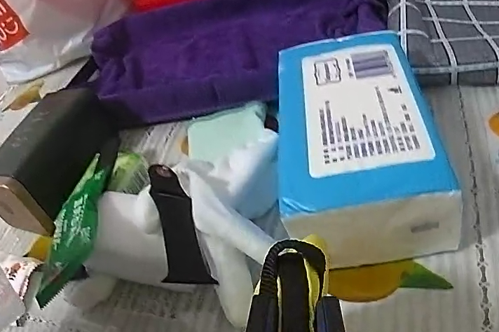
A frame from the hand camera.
Determine whether the blue tissue box is wider than 30 millimetres.
yep
Nearer to camera: the purple towel, or the blue tissue box? Answer in a sentence.
The blue tissue box is closer to the camera.
